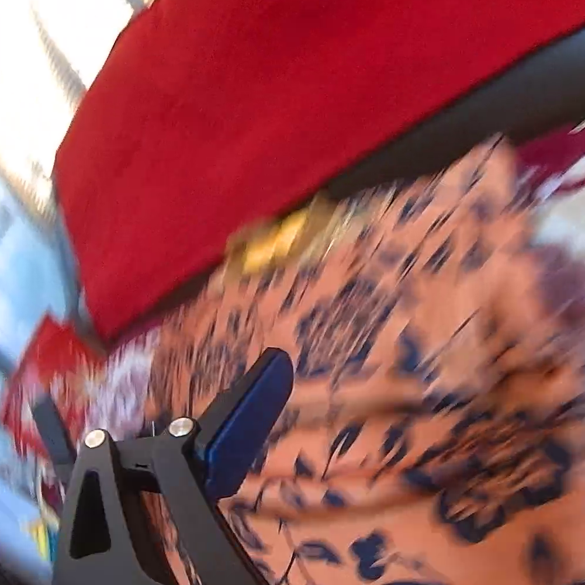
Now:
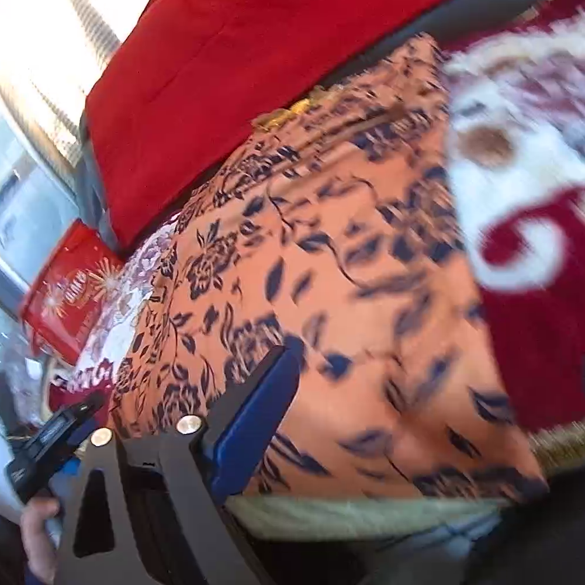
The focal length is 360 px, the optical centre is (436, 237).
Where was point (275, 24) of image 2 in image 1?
[255, 90]
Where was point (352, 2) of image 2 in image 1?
[365, 62]
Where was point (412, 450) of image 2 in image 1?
out of view
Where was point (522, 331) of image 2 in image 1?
out of view
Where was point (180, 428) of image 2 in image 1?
on the gripper
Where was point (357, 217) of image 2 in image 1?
out of view
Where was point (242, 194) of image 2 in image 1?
hidden
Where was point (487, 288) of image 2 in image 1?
out of view
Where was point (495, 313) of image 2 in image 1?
out of view
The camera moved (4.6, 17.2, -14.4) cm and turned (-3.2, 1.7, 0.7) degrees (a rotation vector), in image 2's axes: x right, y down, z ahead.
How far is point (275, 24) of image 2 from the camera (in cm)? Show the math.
In image 1: (255, 90)
Lens distortion: too large to triangulate
Depth ≈ 49.1 cm
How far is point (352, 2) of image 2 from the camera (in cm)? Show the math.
In image 1: (365, 62)
Lens distortion: too large to triangulate
Depth ≈ 46.7 cm
